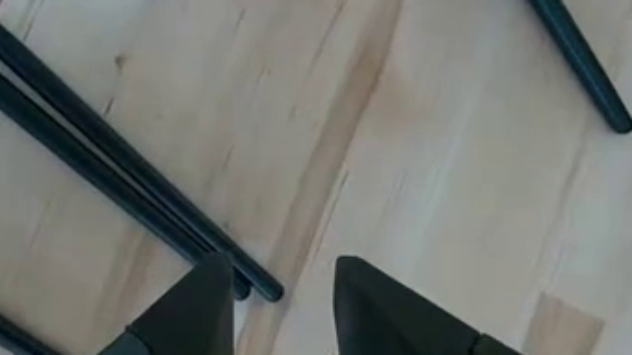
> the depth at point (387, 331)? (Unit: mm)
That's 81 millimetres.
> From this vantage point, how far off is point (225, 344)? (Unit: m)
It's roughly 0.085 metres from the lens.
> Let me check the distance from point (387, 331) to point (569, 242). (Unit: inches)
Somewhere around 5.9 inches.
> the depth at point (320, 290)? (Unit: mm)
I'd say 172 millimetres.
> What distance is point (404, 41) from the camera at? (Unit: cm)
Looks like 17.9 centimetres.
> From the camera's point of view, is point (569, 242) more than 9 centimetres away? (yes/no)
yes
